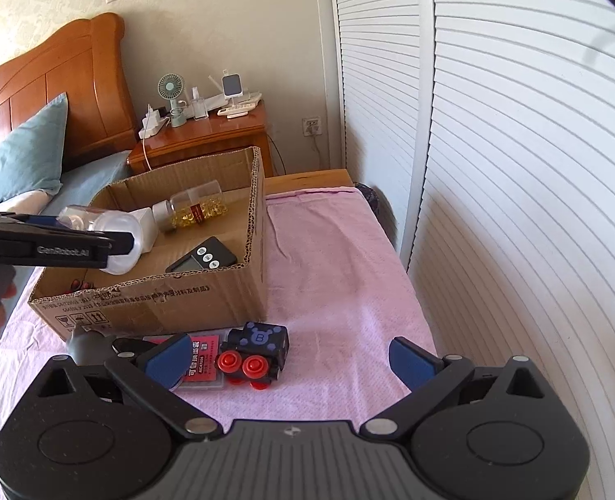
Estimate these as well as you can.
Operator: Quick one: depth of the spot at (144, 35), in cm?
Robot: Maybe 88.5 cm.
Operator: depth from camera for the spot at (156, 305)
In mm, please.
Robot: About 237 mm.
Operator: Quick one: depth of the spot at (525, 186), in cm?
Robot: 30.3 cm from the camera.
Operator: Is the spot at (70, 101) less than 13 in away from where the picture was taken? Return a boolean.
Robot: false
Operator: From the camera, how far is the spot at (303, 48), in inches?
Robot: Looks like 42.4 in.
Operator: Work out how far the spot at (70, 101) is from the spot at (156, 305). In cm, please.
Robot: Looks like 118.4 cm.
